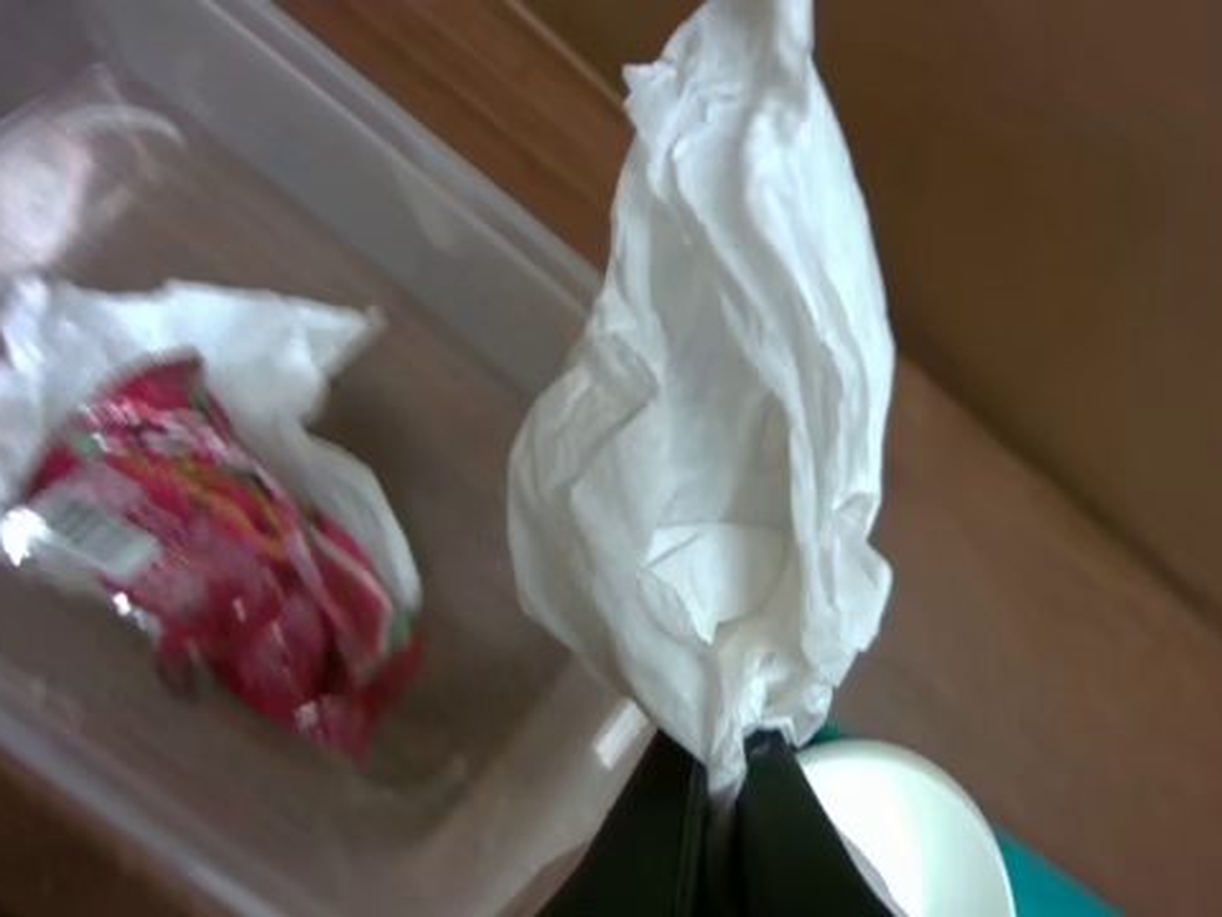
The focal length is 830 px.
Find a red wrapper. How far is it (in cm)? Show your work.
Position in the image: (245, 582)
Edges: (82, 407), (373, 724)
Size in pixels = √((373 − 82)² + (724 − 407)²) = 430 px
Real size ≈ 13.8 cm
Depth = focal length × real size ÷ size in pixels = 830 × 13.8 ÷ 430 = 26.6 cm
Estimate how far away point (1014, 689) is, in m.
0.376
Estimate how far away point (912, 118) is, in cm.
29.9
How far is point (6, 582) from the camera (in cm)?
27.3
